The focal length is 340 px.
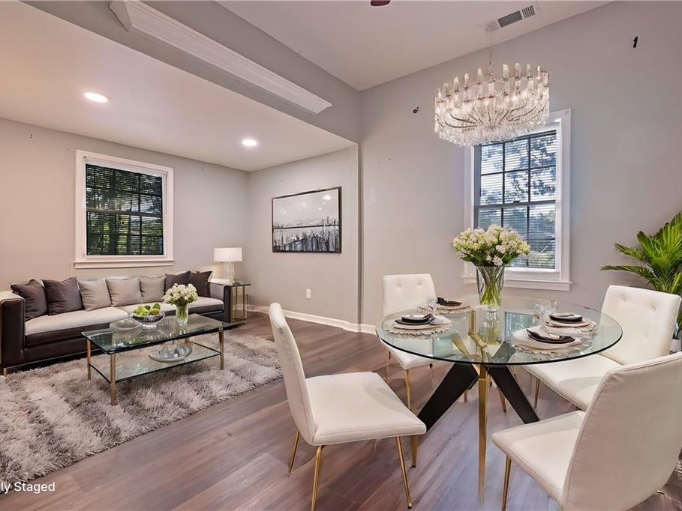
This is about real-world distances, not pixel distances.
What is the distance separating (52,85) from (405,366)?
360cm

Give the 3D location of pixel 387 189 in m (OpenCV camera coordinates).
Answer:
(0.59, -0.84, 4.34)

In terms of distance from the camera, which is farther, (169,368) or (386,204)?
(386,204)

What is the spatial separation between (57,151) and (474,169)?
476 cm

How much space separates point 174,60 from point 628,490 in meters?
3.38

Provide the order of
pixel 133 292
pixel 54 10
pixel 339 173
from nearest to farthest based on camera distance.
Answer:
pixel 54 10 < pixel 133 292 < pixel 339 173

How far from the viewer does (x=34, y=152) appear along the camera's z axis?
369 cm

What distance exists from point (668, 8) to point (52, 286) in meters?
6.08

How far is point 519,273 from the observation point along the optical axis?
134 inches

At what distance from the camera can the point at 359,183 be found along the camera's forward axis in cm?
459

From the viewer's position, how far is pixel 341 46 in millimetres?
3516

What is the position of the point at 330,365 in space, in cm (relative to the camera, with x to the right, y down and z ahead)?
(-11, 106, 326)

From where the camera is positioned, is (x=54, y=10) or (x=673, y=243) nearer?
(x=54, y=10)

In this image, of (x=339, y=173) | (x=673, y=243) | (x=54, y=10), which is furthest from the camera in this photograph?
(x=339, y=173)

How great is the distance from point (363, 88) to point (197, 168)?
2.83 m

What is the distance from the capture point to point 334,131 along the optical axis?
13.6 feet

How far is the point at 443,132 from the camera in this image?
2884 millimetres

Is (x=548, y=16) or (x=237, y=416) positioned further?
(x=548, y=16)

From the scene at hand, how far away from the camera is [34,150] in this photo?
12.1ft

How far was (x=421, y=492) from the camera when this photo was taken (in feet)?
5.22

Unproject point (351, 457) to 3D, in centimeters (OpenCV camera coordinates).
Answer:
(6, 110, 185)

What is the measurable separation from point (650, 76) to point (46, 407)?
519 centimetres

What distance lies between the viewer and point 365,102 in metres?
4.56
